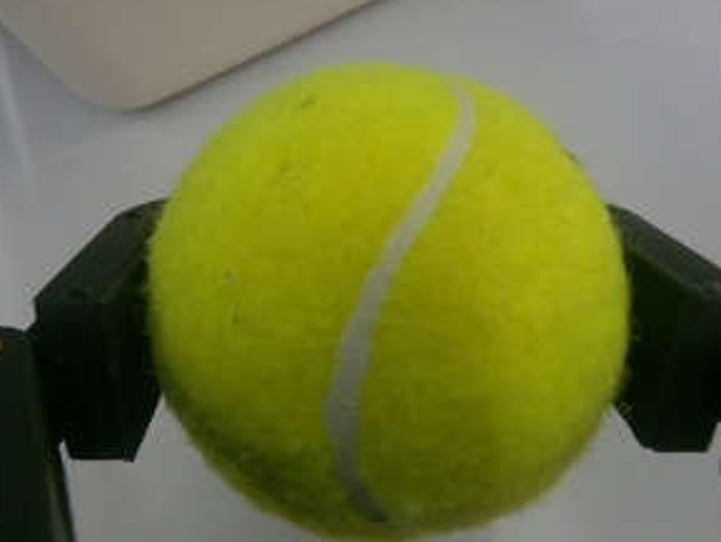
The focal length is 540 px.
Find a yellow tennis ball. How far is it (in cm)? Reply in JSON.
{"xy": [389, 302], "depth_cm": 6.1}
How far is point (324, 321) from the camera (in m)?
0.062
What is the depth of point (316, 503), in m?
0.066
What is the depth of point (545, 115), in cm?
22.8
